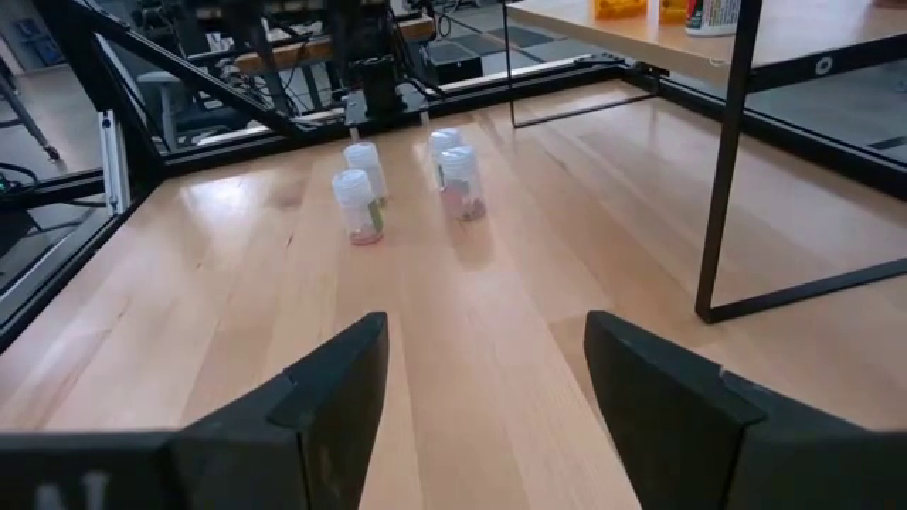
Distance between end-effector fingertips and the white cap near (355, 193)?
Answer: About 0.309 m
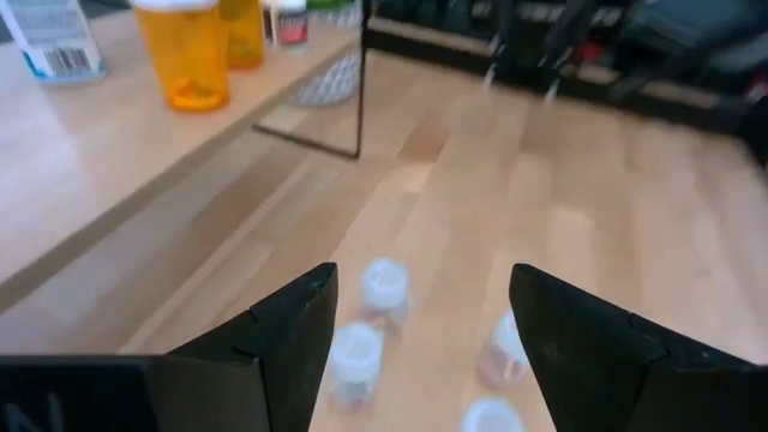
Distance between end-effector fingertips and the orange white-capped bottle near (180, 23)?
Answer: About 0.191 m
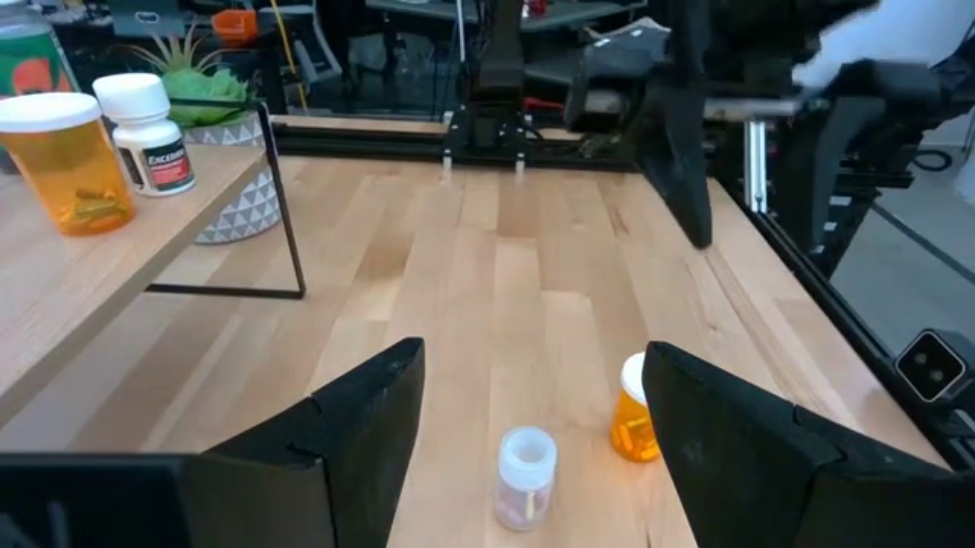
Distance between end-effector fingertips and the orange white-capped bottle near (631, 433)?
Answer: About 0.247 m
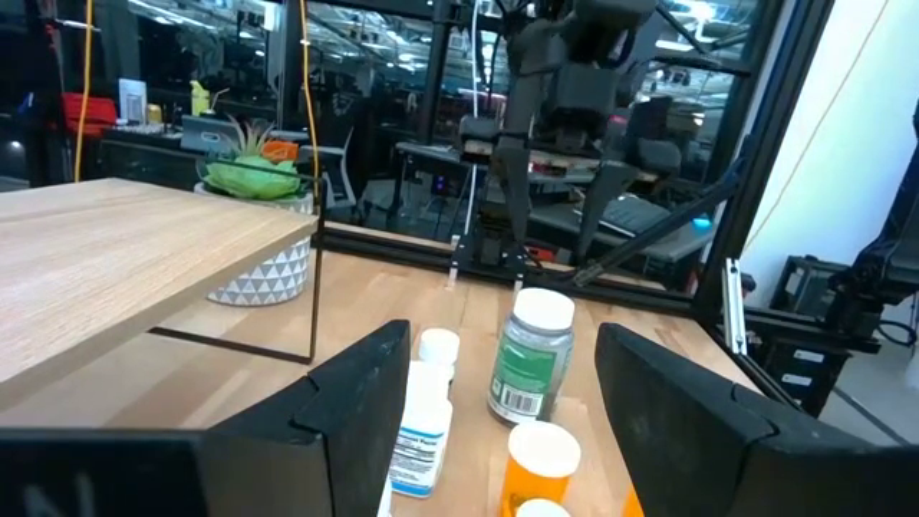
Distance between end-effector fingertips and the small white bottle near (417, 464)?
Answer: About 0.236 m
